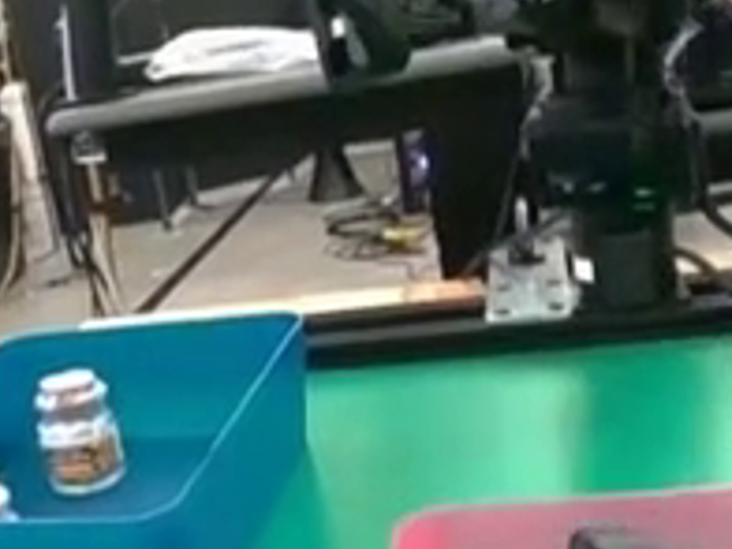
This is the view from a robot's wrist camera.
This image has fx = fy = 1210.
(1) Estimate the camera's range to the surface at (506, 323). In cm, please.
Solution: That's 75.8 cm.
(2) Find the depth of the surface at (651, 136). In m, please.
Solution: I'd estimate 0.708 m.
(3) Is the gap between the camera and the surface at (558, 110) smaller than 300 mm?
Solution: No.
